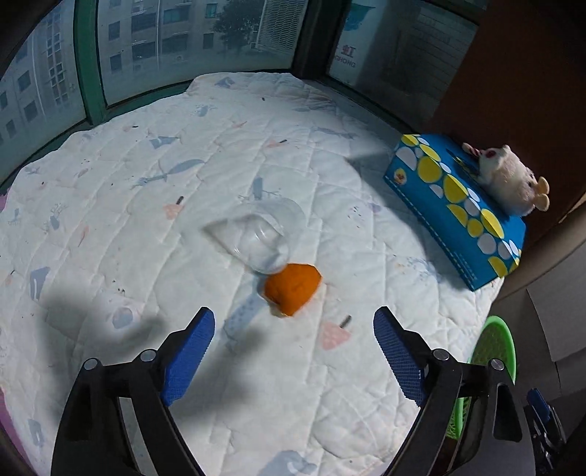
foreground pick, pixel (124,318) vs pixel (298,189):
Pixel (124,318)
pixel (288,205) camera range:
254 millimeters
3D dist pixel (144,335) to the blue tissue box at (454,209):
354 millimeters
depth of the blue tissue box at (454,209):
220 millimeters
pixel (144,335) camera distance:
154 millimeters
